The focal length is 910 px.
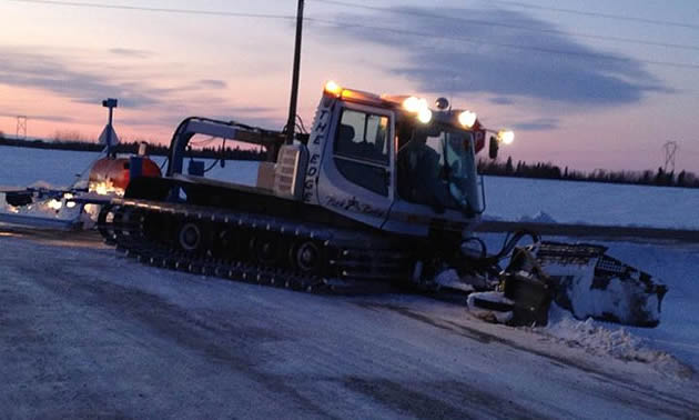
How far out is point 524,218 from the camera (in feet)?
117

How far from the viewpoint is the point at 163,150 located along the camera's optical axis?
34500 millimetres

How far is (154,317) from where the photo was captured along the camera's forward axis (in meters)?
9.41

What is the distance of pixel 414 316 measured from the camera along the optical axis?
11039mm

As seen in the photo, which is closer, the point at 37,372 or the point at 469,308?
the point at 37,372

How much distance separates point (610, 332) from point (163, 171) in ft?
33.2

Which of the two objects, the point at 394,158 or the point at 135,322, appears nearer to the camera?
the point at 135,322

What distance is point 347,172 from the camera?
12844mm

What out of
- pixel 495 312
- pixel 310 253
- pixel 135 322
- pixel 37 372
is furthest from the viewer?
pixel 310 253

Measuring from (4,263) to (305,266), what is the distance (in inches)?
169

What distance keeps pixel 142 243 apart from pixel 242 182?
197 centimetres

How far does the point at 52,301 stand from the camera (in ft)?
32.7

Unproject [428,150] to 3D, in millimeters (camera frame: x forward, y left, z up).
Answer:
(12906, -1127, 843)

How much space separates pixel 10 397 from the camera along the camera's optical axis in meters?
6.11

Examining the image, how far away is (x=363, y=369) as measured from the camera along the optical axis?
7641mm

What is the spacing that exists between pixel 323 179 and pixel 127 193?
4.66m

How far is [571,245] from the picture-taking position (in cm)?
1189

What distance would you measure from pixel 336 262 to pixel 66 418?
6.72 meters

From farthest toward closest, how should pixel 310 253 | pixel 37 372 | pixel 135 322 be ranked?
1. pixel 310 253
2. pixel 135 322
3. pixel 37 372

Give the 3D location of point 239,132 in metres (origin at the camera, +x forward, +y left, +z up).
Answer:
(15.69, 1.91, 1.33)

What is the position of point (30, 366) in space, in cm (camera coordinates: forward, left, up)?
(697, 245, -120)

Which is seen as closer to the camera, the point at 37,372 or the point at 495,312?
the point at 37,372

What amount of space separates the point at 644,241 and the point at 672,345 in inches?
786
